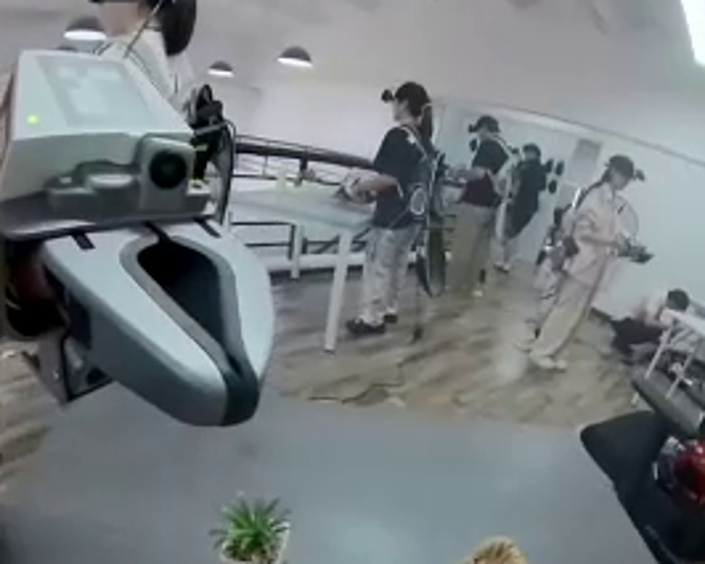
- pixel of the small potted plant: <250, 533>
